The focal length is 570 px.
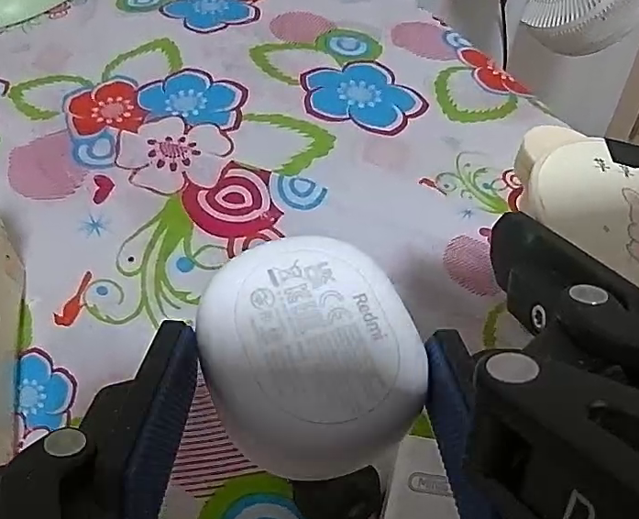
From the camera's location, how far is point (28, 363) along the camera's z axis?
22.0cm

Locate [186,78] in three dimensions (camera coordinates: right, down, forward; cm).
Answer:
(-9.0, -12.2, 36.1)

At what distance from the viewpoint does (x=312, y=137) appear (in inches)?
12.89

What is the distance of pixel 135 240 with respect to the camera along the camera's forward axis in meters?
0.269

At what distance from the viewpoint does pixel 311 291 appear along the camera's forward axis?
114mm

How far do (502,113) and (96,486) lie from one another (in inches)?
13.80

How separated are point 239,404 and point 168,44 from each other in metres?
0.358

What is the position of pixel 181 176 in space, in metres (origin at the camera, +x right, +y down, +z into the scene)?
(-0.075, -0.045, 0.301)

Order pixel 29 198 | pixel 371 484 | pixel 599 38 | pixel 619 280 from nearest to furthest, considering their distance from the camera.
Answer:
pixel 619 280
pixel 371 484
pixel 29 198
pixel 599 38

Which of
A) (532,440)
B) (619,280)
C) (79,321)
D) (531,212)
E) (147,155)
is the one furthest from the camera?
(147,155)

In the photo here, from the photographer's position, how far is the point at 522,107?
0.363 metres

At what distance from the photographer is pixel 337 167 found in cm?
31.1

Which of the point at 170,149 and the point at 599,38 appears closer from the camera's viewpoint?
the point at 170,149

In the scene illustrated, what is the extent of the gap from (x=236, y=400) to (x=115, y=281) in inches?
6.69

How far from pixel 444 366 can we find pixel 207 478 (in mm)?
133

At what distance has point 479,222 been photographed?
0.291 metres

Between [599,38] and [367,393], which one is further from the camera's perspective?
[599,38]

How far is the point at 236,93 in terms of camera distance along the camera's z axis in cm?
35.3

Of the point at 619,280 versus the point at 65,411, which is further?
the point at 65,411

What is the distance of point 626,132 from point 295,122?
1.215 m

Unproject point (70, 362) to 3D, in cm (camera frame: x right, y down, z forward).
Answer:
(-10.6, 4.7, 22.3)

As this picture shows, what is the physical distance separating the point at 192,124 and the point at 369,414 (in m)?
0.268

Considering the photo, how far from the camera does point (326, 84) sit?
0.364 m
